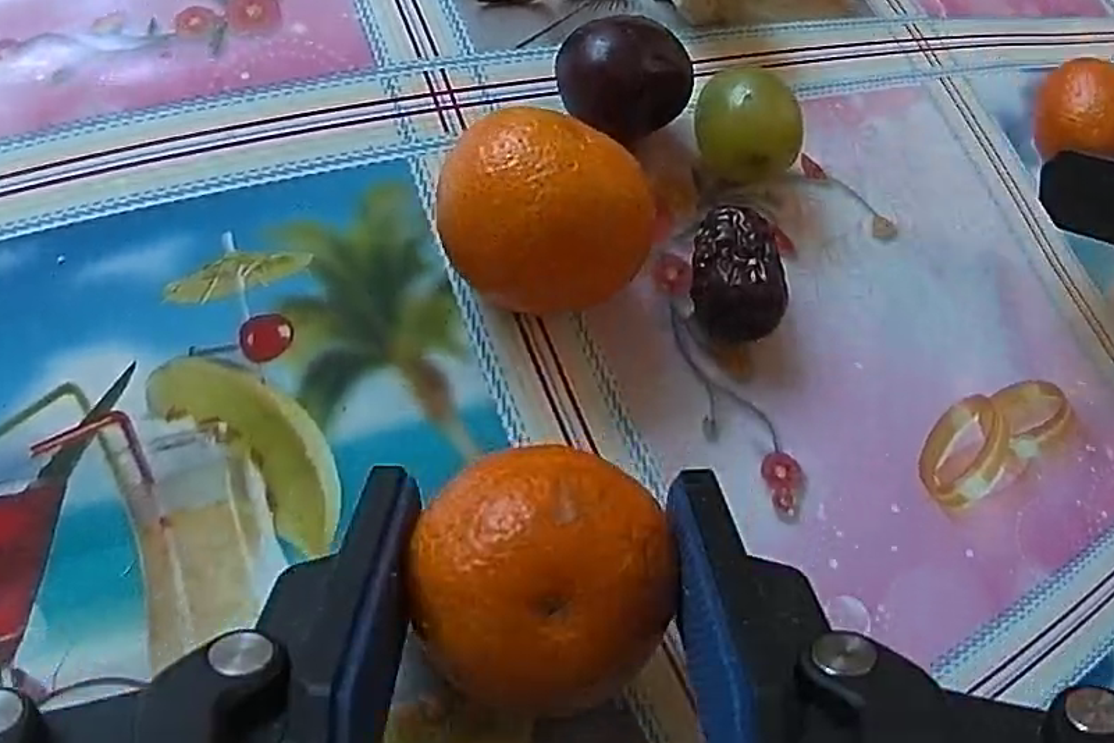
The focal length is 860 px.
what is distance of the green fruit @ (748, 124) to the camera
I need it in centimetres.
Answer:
roughly 16.1 cm
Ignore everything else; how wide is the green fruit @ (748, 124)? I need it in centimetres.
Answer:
roughly 2.2 cm
